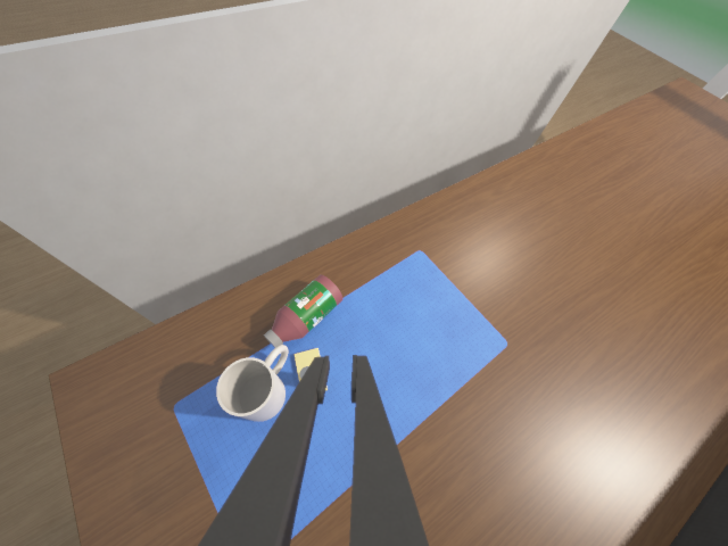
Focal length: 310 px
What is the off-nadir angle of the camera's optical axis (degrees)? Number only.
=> 29
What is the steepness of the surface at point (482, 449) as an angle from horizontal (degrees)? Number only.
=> 0
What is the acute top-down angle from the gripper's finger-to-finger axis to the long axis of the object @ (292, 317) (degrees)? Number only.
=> 46
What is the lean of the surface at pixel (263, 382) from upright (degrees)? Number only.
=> 90
